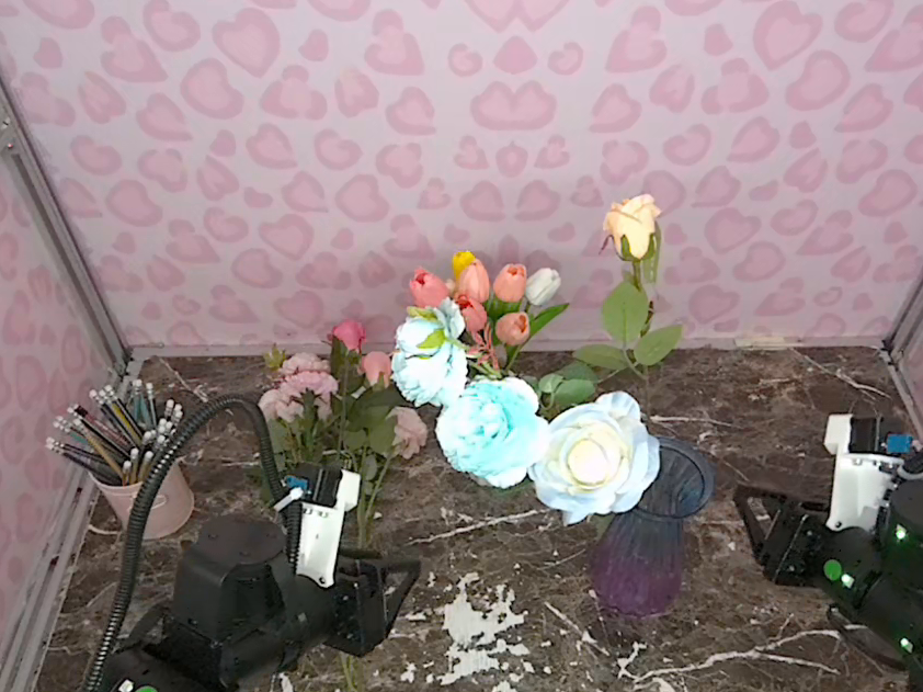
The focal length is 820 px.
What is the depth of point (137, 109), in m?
0.98
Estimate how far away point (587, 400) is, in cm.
56.8
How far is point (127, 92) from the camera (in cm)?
96.3
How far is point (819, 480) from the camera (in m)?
1.08
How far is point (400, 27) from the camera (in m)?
0.92
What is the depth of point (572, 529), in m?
1.03
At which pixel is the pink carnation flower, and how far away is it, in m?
(307, 373), 1.079 m
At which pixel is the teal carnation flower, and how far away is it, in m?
(493, 427), 0.554 m
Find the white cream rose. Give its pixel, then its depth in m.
(594, 461), 0.553 m
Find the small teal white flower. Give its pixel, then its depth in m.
(430, 356), 0.524 m
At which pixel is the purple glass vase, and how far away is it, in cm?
(642, 590), 95.7 cm
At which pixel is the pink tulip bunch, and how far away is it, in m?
(501, 312), 0.833 m
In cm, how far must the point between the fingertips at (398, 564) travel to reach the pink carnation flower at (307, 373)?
42.6
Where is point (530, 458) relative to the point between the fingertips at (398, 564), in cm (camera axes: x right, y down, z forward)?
10.4, -10.1, -15.8
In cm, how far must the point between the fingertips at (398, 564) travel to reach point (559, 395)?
22.9
